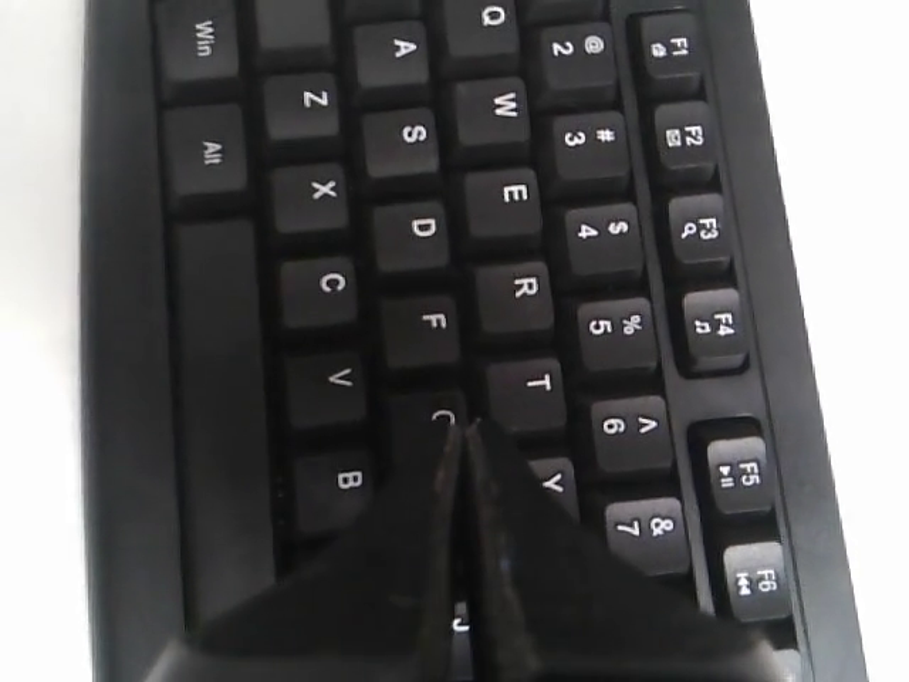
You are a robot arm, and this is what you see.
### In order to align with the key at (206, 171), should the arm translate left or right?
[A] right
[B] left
B

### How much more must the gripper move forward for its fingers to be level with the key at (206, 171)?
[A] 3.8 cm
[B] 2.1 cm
A

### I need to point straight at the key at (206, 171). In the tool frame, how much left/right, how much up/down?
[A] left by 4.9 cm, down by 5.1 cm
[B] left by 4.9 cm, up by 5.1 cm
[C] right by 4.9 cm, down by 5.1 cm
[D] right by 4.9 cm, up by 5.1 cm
B

